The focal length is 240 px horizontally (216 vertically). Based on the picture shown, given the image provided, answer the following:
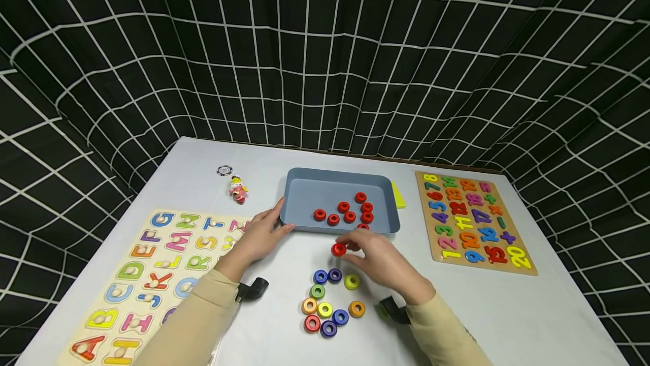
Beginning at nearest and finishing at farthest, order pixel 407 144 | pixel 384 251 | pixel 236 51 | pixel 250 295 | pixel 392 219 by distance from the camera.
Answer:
pixel 384 251 → pixel 250 295 → pixel 236 51 → pixel 392 219 → pixel 407 144

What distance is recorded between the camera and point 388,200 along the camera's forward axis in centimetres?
62.7

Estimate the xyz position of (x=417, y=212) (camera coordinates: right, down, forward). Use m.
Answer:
(0.249, 0.082, 0.612)

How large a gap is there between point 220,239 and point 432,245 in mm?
467

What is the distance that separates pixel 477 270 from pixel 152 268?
25.79 inches

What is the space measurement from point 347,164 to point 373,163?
0.278 feet

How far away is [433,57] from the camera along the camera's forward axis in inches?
19.66

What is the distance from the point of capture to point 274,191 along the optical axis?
614 mm

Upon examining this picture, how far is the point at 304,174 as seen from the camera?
64.4 centimetres

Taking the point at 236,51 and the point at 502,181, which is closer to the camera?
the point at 236,51

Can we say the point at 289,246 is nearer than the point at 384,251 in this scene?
No

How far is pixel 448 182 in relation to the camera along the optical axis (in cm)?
68.8

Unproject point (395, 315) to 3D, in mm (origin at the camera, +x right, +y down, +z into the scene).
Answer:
(123, 239, 393)

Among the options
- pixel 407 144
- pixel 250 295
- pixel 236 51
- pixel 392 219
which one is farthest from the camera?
pixel 407 144

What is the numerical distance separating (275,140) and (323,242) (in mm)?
367

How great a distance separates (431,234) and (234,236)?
1.472 ft

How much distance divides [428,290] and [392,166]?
1.455 ft

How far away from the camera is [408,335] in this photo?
0.427m

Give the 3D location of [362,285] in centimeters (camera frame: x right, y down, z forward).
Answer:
(8.5, 22.5, 47.9)

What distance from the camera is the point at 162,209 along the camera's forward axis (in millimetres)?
533

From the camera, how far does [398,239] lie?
0.558 m

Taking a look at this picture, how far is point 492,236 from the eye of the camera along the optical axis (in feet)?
1.905

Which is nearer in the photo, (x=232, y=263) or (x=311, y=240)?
(x=232, y=263)
